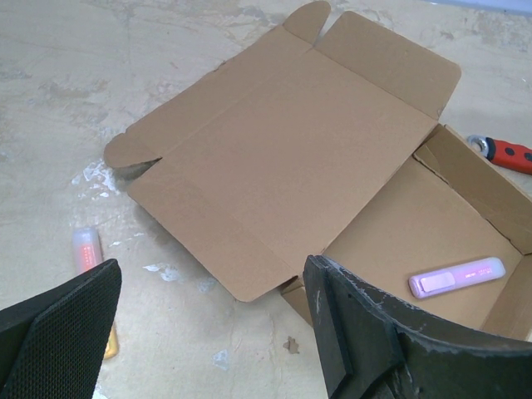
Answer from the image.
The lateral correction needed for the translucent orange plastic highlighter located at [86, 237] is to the left.
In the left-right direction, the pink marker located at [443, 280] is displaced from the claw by 22.6cm right.
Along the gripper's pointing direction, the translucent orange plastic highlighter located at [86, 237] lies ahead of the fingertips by 11.8cm.
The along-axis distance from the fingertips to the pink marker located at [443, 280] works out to 10.6cm.
